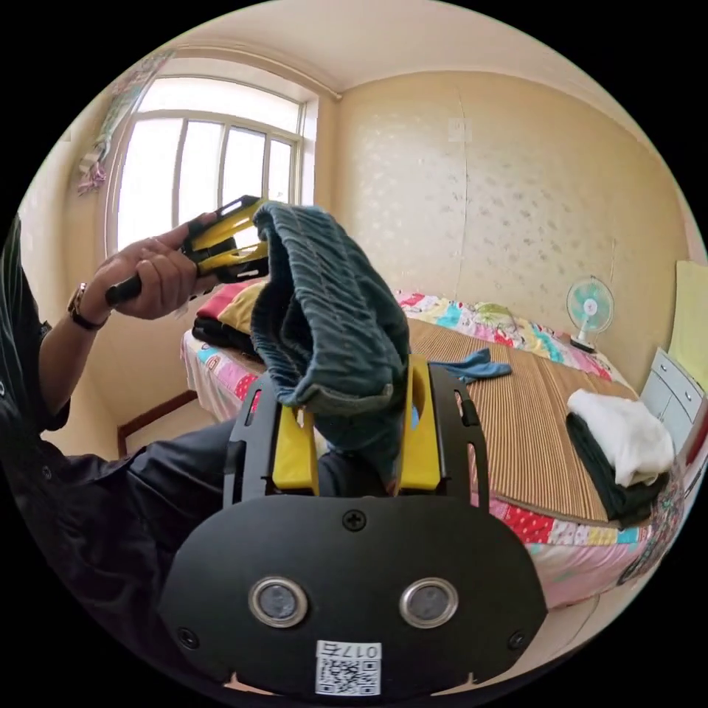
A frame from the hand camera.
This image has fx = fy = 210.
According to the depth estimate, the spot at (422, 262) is 1.73 metres from the camera.
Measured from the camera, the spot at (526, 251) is 1.20 metres away.
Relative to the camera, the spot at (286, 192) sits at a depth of 1.69 metres.
